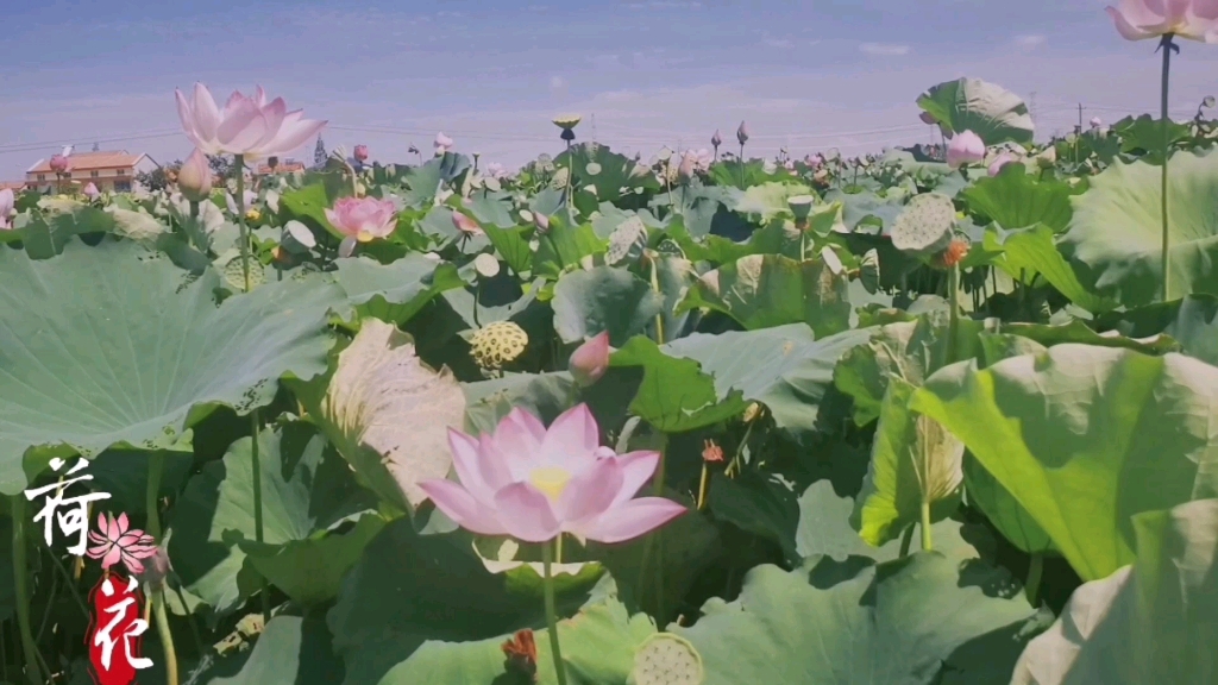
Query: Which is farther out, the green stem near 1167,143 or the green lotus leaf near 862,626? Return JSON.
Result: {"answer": "green stem"}
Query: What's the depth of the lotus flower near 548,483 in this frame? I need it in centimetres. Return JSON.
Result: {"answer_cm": 134.9}
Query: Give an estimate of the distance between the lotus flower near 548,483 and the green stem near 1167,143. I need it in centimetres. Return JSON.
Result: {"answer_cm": 125.1}
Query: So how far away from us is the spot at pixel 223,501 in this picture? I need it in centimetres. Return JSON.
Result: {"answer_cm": 189.5}
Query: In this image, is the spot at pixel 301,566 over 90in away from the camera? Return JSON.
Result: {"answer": false}
